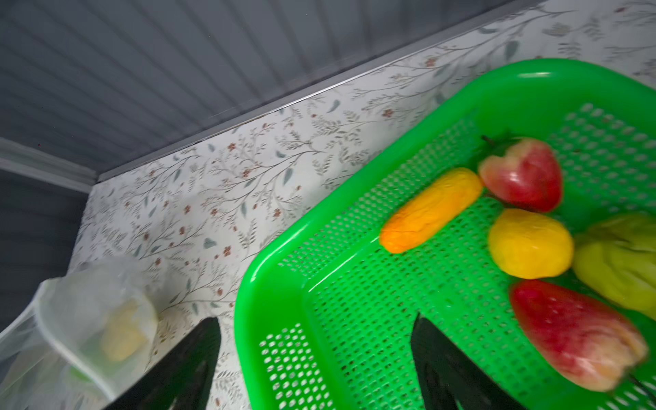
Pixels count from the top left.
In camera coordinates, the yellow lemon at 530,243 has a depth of 0.189 meters.
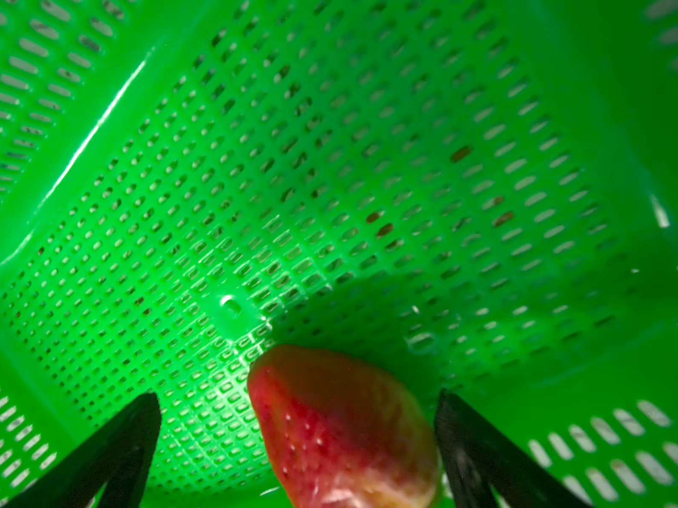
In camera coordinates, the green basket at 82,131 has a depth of 0.114 meters.
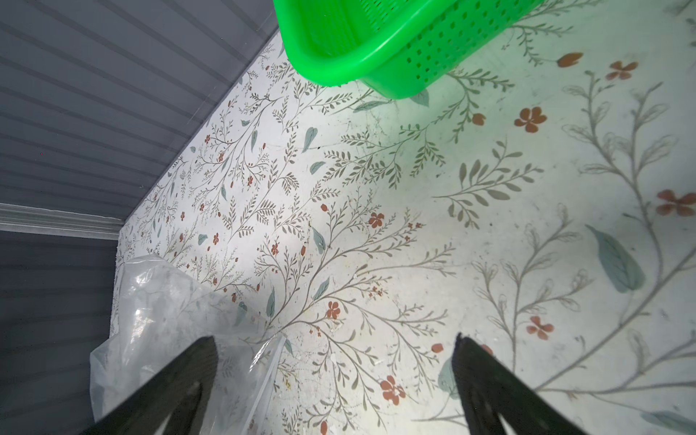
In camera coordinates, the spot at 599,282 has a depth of 0.133 meters.
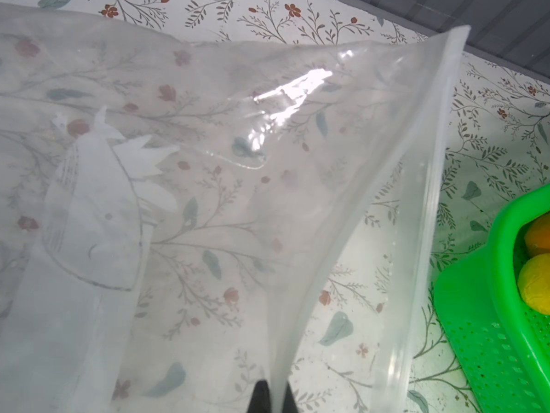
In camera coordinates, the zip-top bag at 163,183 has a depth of 0.236 meters.
